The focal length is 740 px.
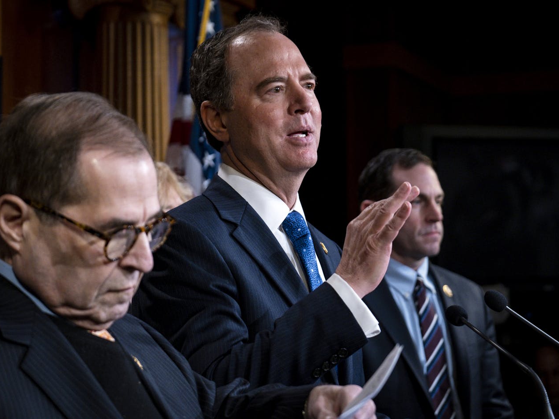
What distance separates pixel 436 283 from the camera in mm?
3415

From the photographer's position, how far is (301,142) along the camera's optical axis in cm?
198

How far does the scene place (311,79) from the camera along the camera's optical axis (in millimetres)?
2063

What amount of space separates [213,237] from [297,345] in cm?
36

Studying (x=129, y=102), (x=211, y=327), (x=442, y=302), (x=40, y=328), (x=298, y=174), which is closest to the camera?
(x=40, y=328)

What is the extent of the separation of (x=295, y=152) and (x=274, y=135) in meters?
0.07

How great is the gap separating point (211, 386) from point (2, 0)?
3677 millimetres

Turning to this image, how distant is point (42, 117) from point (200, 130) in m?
3.19

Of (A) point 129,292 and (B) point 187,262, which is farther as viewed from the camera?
(B) point 187,262

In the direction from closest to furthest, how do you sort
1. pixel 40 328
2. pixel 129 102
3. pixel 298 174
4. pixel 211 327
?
pixel 40 328
pixel 211 327
pixel 298 174
pixel 129 102

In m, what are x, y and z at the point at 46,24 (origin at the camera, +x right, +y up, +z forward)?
(-1.51, 1.20, 4.81)

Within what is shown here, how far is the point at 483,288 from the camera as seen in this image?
17.4 feet

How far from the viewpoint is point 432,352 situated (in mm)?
3099

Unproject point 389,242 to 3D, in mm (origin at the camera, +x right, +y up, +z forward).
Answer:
(245, -73, 1645)

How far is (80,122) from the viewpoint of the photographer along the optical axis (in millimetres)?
1208

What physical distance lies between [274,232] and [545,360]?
3179mm

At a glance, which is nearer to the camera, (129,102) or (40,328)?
(40,328)

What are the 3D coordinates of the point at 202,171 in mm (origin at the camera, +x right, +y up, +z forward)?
(-450, 222, 4330)

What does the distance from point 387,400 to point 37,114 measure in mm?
2022

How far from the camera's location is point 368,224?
167 centimetres

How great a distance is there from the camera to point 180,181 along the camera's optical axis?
362 cm

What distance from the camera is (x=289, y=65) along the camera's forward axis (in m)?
2.02

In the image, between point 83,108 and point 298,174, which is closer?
point 83,108
